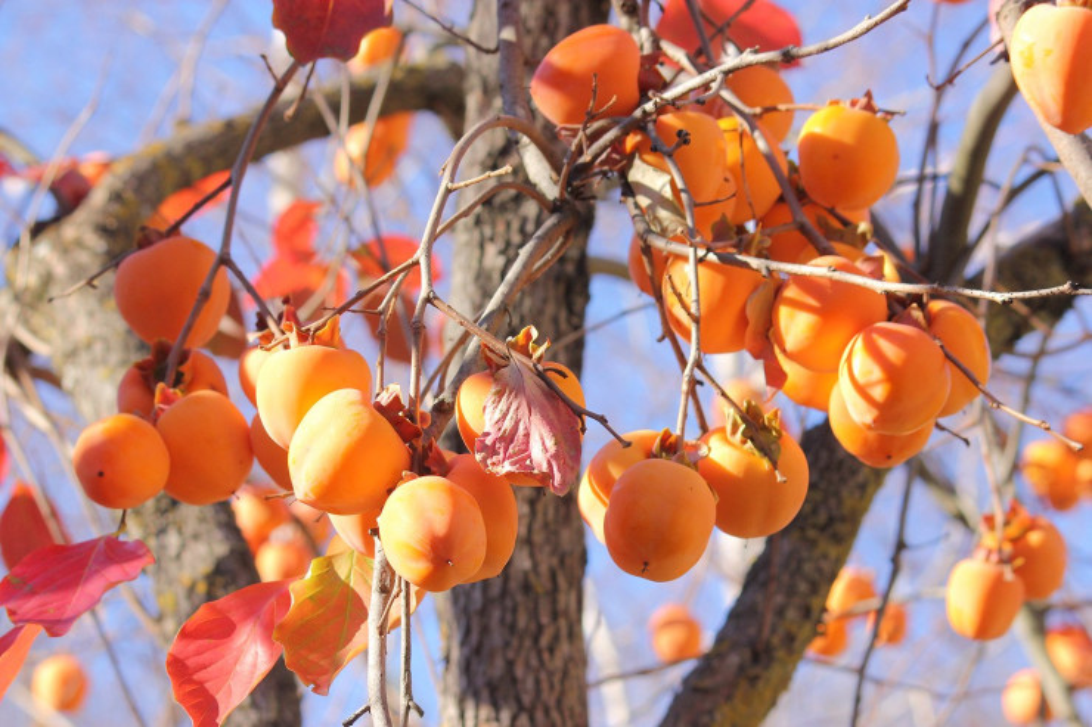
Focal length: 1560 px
Q: Exceeds 12 cm in width: the dried leaf at [529, 429]? (yes/no)
A: no
Q: Measure the persimmon at [490, 512] for me, longest side. I need it in cm. Just the number.
A: 5.8
Q: Before the grasp: does the bright orange persimmon at [346, 454] fit within a 10 cm grip aperture? (yes/no)
A: yes
Q: How far does the camera sit from the bright orange persimmon at [346, 454] (cm)? Just the number.
A: 73.5
Q: Taking depth into account, what's the distance between the dried leaf at [529, 429] and the persimmon at [490, 512] (cm)? Just the number.
A: 5.0
